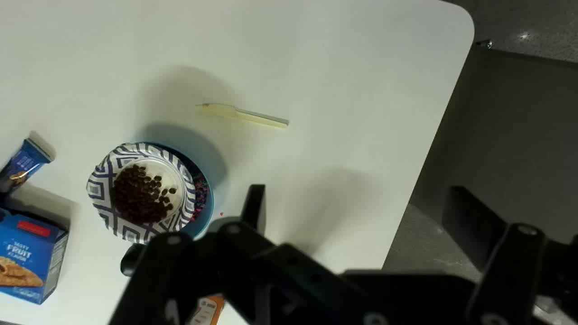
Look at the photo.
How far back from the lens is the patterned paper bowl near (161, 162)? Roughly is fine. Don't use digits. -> fifty centimetres
